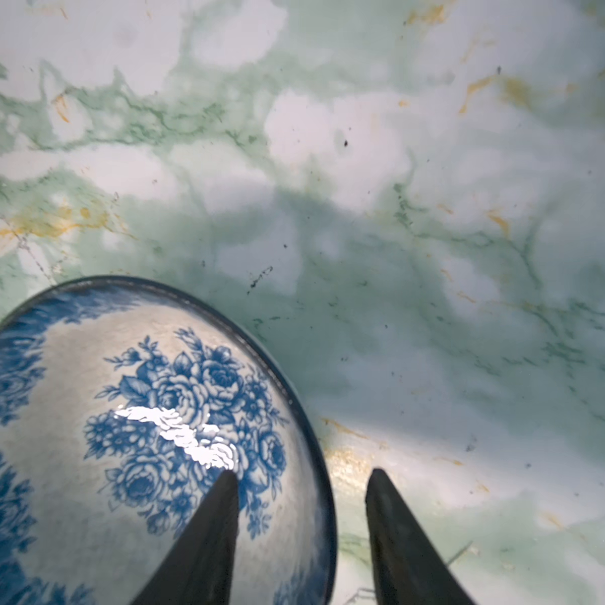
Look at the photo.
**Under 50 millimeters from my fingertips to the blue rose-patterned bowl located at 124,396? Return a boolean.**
false

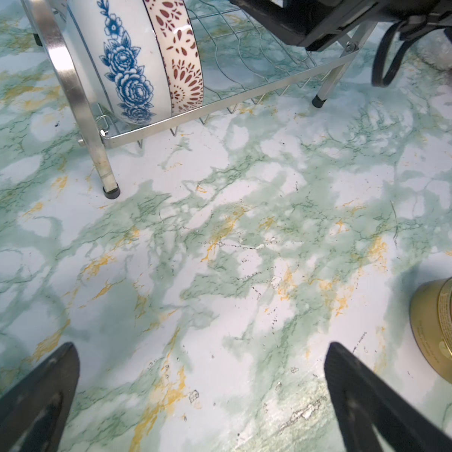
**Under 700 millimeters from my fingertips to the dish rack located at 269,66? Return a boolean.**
true

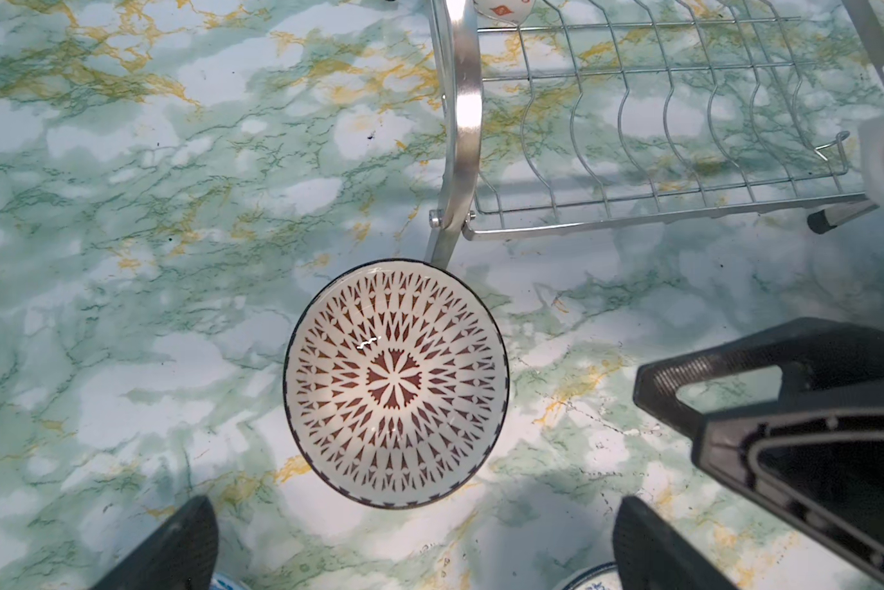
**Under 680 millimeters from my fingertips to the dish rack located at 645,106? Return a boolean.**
true

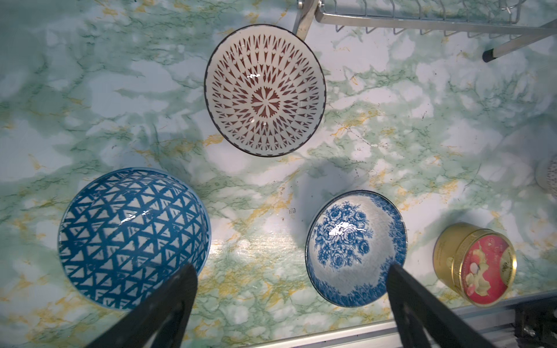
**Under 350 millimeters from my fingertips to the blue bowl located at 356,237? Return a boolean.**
true

